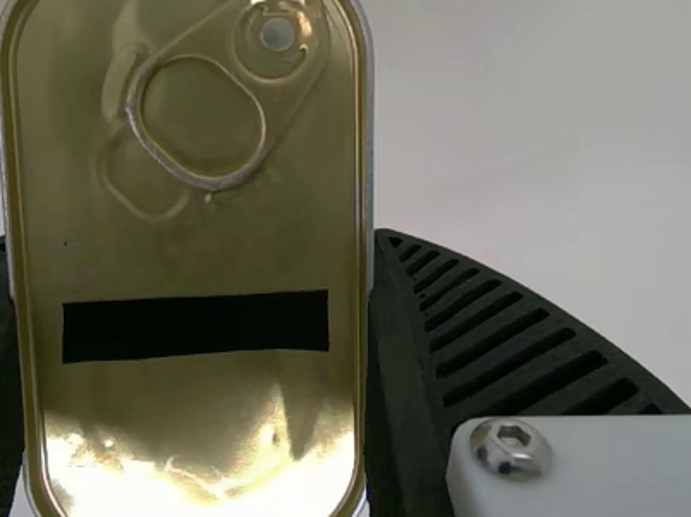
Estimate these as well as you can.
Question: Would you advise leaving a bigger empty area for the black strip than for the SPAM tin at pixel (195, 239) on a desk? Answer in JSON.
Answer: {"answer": "no"}

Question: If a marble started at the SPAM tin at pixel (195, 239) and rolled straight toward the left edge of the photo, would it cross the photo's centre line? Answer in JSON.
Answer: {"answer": "no"}

